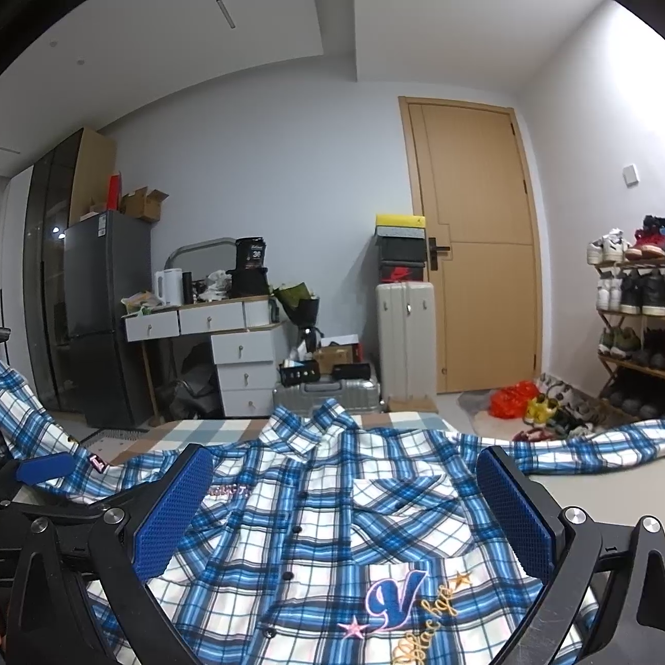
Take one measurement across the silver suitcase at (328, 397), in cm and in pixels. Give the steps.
Real size ≈ 42.6 cm
Edges: (282, 406), (379, 389)
Size in pixels = √((379 − 282)² + (406 − 389)²) = 98 px
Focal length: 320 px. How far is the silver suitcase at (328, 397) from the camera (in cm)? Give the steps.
Depth = focal length × real size / size in pixels = 320 × 42.6 / 98 = 139.1 cm
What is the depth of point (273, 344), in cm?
156.1
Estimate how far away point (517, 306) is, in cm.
191.6
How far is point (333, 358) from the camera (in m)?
1.442
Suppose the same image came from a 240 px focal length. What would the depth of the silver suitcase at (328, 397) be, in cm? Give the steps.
Depth = focal length × real size / size in pixels = 240 × 42.6 / 98 = 104.3 cm
